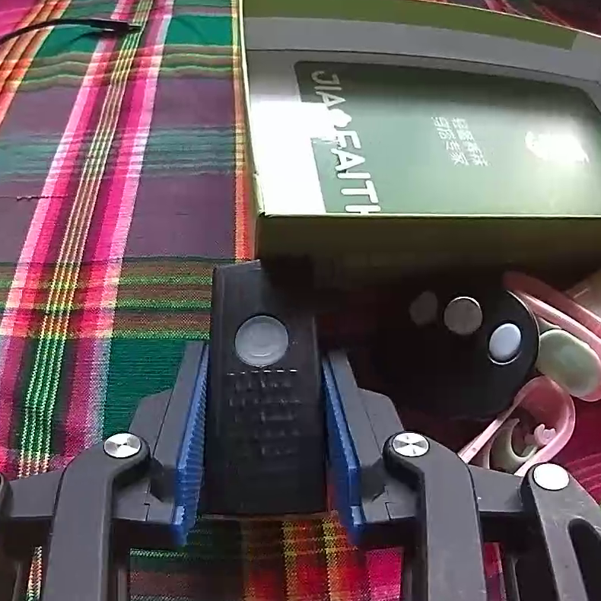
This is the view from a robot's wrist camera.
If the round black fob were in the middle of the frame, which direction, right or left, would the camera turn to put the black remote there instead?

left

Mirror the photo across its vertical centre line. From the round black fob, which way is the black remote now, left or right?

right

